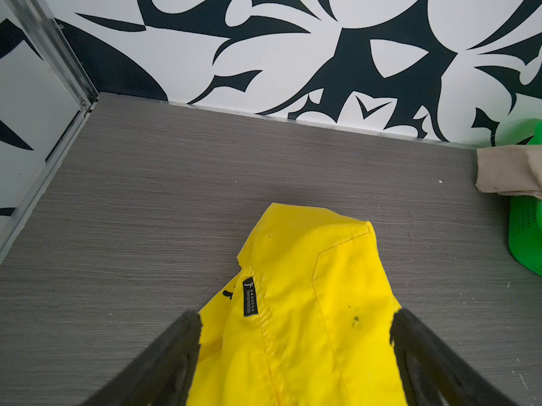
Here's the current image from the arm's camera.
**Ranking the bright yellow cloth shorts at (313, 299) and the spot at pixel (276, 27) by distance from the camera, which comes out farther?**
the spot at pixel (276, 27)

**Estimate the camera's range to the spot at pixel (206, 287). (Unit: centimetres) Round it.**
33 centimetres

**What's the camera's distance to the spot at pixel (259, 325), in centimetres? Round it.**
22 centimetres

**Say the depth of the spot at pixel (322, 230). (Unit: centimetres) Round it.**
25 centimetres

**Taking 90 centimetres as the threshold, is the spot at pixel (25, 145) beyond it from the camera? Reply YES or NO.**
NO

